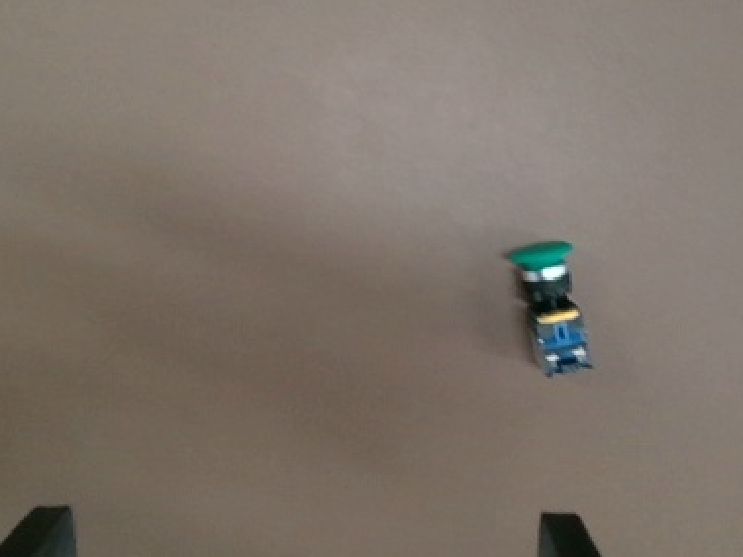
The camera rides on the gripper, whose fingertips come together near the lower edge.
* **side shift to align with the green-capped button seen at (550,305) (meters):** 0.125 right
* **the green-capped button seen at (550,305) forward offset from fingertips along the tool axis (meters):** 0.314
